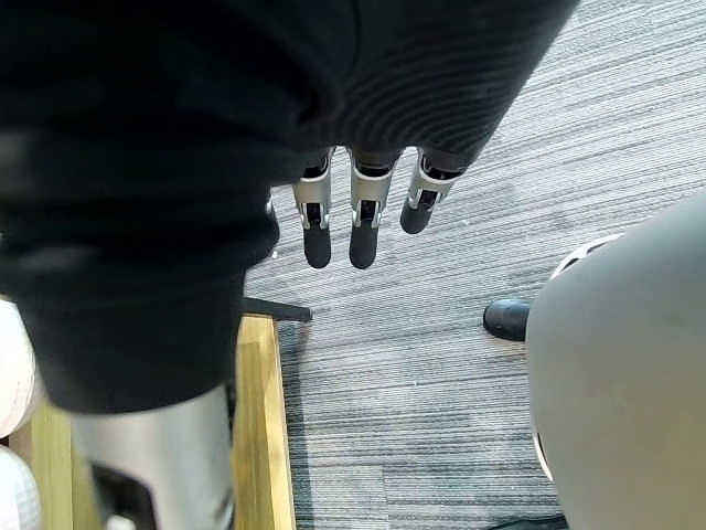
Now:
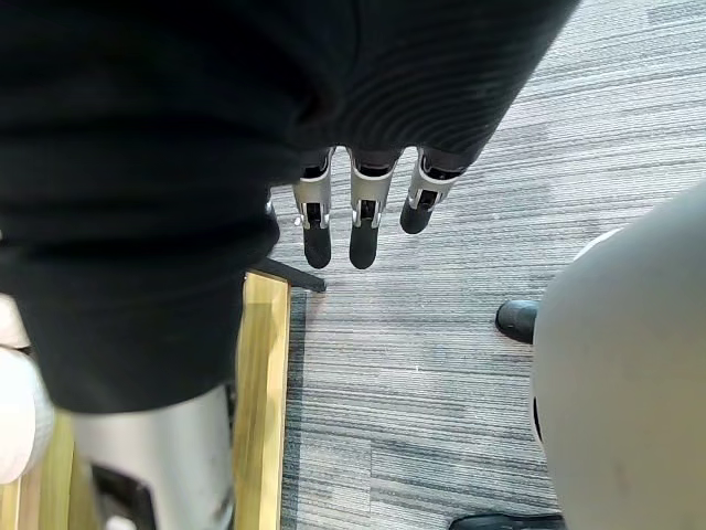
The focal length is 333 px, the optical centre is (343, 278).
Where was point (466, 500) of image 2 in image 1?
[487, 512]
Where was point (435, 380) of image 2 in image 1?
[435, 392]
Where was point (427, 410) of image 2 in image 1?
[432, 424]
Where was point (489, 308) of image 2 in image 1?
[475, 312]
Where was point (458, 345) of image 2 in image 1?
[451, 353]
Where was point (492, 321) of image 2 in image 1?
[480, 325]
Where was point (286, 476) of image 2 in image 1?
[300, 518]
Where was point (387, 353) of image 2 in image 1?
[383, 372]
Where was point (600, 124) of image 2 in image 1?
[549, 121]
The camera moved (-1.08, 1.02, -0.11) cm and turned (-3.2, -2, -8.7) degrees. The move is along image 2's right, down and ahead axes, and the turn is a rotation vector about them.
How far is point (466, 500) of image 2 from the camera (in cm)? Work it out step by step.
In image 1: (487, 512)
Lens distortion: small
Without the rotation = (487, 512) rotated by (3.2, 2, 8.7) degrees = (460, 507)
Parallax in y = 507 - 500 = 7 px, too small to triangulate
Depth ≈ 50.5 cm
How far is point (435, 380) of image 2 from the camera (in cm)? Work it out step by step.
In image 1: (435, 392)
Lens distortion: small
Without the rotation = (435, 392) rotated by (3.2, 2, 8.7) degrees = (429, 386)
Parallax in x = 429 - 435 = -6 px, too small to triangulate
Depth ≈ 54.3 cm
